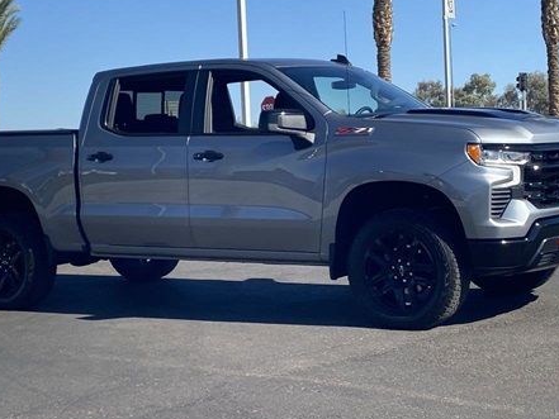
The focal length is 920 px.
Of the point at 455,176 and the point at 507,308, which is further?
the point at 507,308

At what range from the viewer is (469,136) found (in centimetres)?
636

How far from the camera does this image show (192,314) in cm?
804

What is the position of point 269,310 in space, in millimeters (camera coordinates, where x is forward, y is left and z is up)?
(8046, 89, -888)

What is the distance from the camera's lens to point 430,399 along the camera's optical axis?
17.2 ft

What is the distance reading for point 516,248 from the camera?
20.9 feet

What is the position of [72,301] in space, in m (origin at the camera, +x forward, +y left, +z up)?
(9.02, 2.04, -0.92)

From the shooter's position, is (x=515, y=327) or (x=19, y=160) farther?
(x=19, y=160)

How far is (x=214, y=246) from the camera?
24.6 feet

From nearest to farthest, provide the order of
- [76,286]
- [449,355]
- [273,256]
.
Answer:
[449,355] → [273,256] → [76,286]

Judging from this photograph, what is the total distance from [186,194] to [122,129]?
1.02m

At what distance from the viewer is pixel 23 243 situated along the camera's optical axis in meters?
8.37

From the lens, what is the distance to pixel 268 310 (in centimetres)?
805

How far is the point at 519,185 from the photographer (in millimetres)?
6382

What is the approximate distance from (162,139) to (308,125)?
1371 millimetres

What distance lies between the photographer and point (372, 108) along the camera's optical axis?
24.3 feet

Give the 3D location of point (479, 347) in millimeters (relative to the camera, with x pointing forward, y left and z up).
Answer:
(6329, -1369, -945)

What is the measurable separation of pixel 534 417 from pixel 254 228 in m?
3.01

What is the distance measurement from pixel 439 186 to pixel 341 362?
4.67 ft

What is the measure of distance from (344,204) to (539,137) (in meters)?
1.49

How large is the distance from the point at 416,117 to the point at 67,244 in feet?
11.0

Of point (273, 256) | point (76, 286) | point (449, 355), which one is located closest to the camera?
point (449, 355)

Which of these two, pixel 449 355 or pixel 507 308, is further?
pixel 507 308
